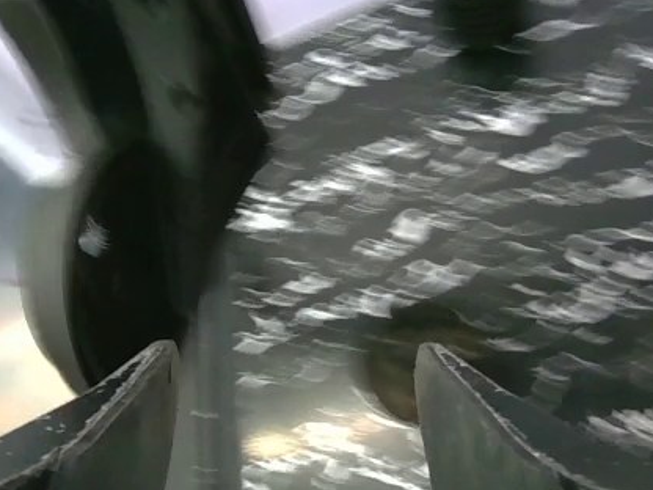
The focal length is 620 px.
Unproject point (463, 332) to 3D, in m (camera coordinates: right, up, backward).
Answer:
(0.111, -0.071, -0.499)

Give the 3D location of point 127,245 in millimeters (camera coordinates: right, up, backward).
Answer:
(-63, 0, -194)

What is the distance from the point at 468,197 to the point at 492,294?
9.8 cm

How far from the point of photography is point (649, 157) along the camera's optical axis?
0.513 m

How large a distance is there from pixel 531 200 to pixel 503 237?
0.137ft

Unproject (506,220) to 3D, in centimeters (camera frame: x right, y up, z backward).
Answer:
(15.3, 2.0, -53.2)

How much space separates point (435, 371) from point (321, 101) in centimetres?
58.8

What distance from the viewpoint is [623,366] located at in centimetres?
44.3

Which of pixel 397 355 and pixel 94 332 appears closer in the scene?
pixel 94 332

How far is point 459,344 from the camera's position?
0.496 meters

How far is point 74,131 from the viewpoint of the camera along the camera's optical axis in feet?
0.675

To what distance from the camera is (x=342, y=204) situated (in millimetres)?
606

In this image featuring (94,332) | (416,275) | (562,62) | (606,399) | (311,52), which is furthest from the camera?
(311,52)

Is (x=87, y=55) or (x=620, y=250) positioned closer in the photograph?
(x=87, y=55)

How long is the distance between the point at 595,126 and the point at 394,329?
24.8cm

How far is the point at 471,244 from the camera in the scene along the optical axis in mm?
534

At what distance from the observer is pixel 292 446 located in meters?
0.506

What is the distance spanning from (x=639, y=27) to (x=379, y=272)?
1.072ft

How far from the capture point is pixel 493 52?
0.625 metres

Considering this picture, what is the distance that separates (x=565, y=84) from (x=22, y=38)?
0.505 meters

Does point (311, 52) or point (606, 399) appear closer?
point (606, 399)

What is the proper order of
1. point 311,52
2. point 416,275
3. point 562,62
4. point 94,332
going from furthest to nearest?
1. point 311,52
2. point 562,62
3. point 416,275
4. point 94,332

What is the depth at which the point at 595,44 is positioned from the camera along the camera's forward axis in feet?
1.921
